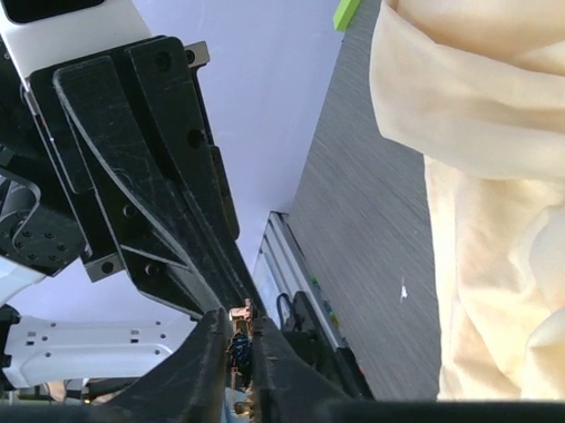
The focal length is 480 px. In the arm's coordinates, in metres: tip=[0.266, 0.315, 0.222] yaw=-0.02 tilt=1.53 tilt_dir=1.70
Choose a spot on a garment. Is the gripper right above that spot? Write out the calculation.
Garment: pixel (547, 97)
Spot straight below the gripper: (236, 323)
Gap right in the image ≈ 0.023 m
Gap up in the image ≈ 0.133 m
Image right, in the arm's axes = (cos(yaw), sin(yaw)) = (cos(-0.02), sin(-0.02)) = (1.000, -0.020)
Image up, in the arm's axes = (-sin(yaw), cos(yaw)) = (0.020, 1.000)
Move = gap right * image right + gap up * image up = 0.023 * (1.000, -0.020) + 0.133 * (0.020, 1.000) = (0.026, 0.133) m
Goal = tip + move = (0.266, 0.315) + (0.026, 0.133) = (0.292, 0.448) m
Length of the move = sqrt(0.026^2 + 0.133^2) = 0.136 m
Lined up (within 0.02 m)? 0.136 >= 0.02, so no
